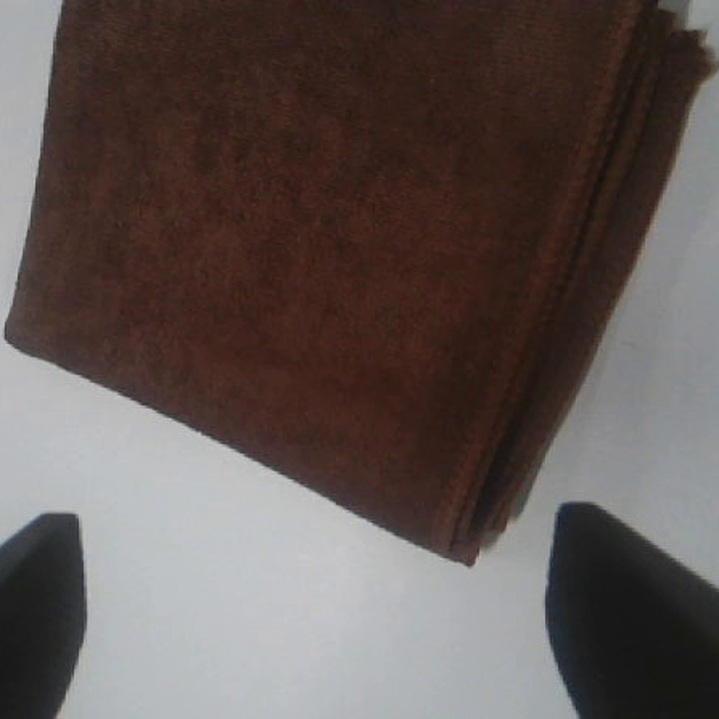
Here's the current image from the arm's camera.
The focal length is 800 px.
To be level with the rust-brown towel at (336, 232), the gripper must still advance 120 millimetres.
